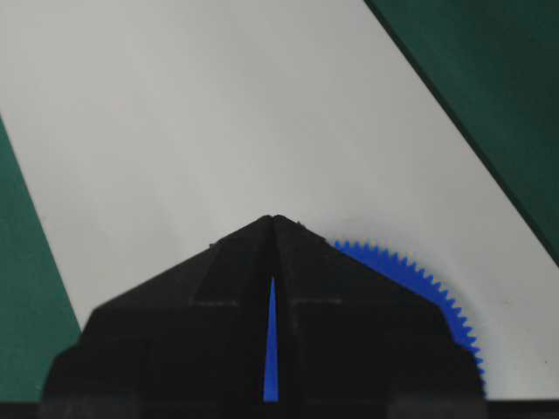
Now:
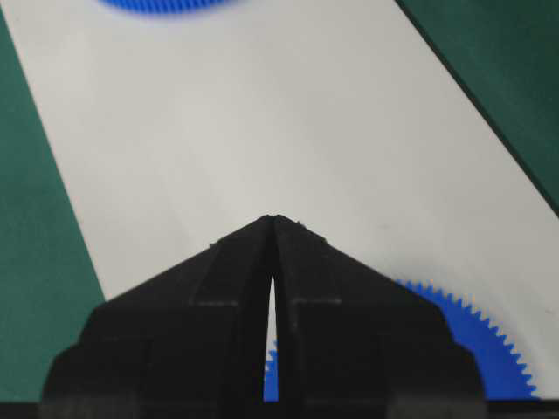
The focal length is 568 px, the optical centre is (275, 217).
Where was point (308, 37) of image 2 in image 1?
[272, 28]
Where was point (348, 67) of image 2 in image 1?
[312, 59]
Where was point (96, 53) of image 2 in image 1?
[55, 43]
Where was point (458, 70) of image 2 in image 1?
[421, 62]
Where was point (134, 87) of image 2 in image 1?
[95, 79]
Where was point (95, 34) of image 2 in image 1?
[54, 23]
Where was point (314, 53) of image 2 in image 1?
[277, 45]
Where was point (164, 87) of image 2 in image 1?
[126, 79]
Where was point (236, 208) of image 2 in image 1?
[200, 202]
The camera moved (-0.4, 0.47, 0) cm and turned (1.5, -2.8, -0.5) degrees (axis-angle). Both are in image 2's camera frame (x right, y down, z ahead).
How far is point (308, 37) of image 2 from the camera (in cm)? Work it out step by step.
Match in image 1: (272, 28)
Lens distortion: small
Corrected for the turn = (272, 28) rotated by (-1.5, 2.8, 0.5) degrees = (301, 44)
Parallax in x = 301 - 308 = -7 px, too small to triangulate
Depth by eye ≈ 34.5 cm
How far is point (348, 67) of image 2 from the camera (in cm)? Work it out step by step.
Match in image 1: (312, 59)
Lens distortion: small
Corrected for the turn = (312, 59) rotated by (-1.5, 2.8, 0.5) degrees = (341, 75)
Parallax in y = 75 - 67 = 8 px, too small to triangulate
Depth by eye ≈ 33.3 cm
